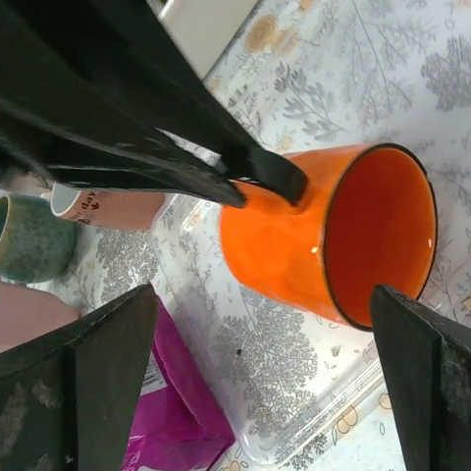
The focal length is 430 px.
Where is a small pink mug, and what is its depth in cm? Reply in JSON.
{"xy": [115, 210], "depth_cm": 38.4}
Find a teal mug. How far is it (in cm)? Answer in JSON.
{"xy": [26, 247], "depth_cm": 48.4}
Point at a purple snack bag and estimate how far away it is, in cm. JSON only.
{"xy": [182, 437], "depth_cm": 25.4}
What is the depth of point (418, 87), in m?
0.27
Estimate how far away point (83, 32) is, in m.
0.13
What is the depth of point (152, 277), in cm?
40.6
